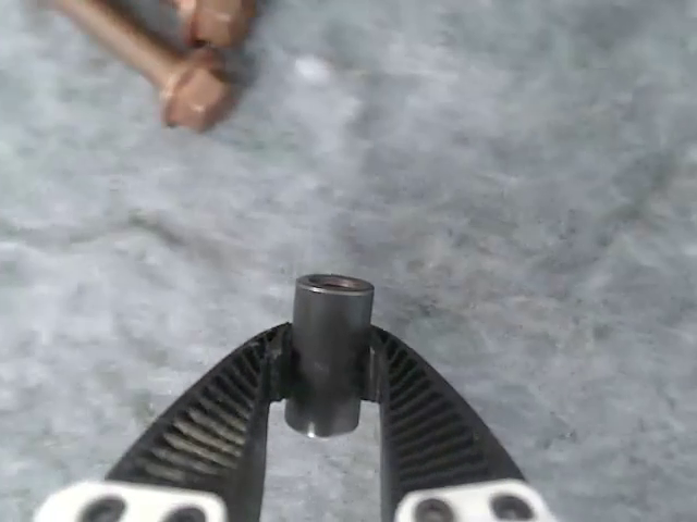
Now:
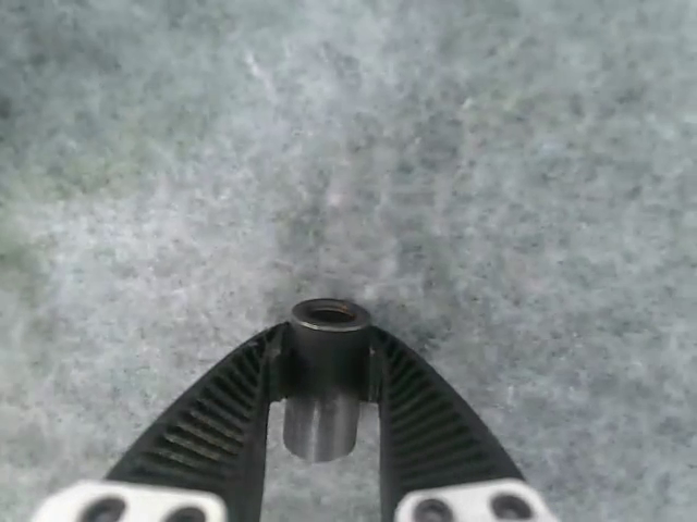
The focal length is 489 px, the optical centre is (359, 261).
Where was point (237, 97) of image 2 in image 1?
[653, 24]
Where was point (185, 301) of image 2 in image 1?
[499, 190]
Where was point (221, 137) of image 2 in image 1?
[618, 53]
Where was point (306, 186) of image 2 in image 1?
[666, 132]
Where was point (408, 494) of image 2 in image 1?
on the gripper
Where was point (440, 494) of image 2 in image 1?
on the gripper
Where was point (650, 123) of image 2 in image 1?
out of view
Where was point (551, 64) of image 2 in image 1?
out of view
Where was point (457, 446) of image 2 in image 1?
on the gripper
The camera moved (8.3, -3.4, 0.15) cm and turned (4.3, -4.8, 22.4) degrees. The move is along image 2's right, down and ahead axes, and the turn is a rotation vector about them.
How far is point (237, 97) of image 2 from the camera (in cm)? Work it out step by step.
Same point in image 1: (653, 24)
Lens distortion: small
Corrected for the turn = (653, 24) rotated by (-4.3, 4.8, -22.4) degrees = (588, -43)
Disparity in x = 588 − 237 = 351 px
Pixels from centre = 588 − 359 = 229 px
Depth = (focal length × move right − pixels from centre × move ahead) ÷ disparity = (489 × 8.3 − 229 × 0.15) ÷ 351 = (4058.7 − 34.35) ÷ 351 = 4024.35 ÷ 351 = 11.5 cm
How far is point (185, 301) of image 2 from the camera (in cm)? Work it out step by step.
Same point in image 1: (499, 190)
Lens distortion: small
Corrected for the turn = (499, 190) rotated by (-4.3, 4.8, -22.4) degrees = (510, 169)
Disparity in x = 510 − 185 = 325 px
Pixels from centre = 510 − 359 = 151 px
Depth = (focal length × move right − pixels from centre × move ahead) ÷ disparity = (489 × 8.3 − 151 × 0.15) ÷ 325 = (4058.7 − 22.65) ÷ 325 = 4036.05 ÷ 325 = 12.4 cm
